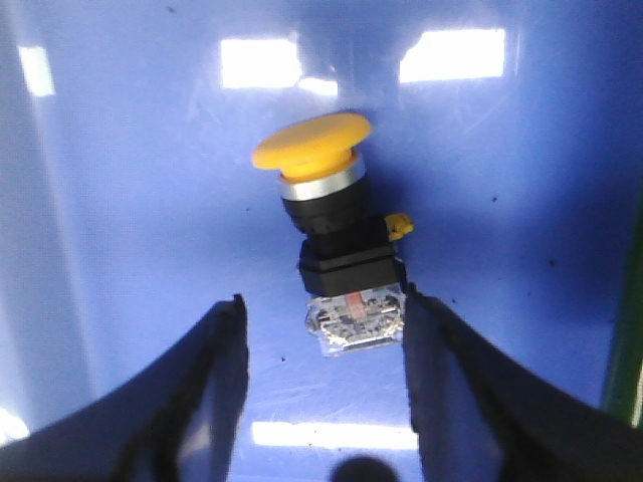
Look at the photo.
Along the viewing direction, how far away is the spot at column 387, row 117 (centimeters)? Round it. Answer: 17 cm
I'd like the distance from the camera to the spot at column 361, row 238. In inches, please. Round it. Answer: 6 in
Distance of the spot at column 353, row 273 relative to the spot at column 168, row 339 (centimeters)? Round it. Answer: 10 cm
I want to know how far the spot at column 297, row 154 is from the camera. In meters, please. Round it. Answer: 0.14 m
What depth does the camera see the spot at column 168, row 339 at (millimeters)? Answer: 209 mm
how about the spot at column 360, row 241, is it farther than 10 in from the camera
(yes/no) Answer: No
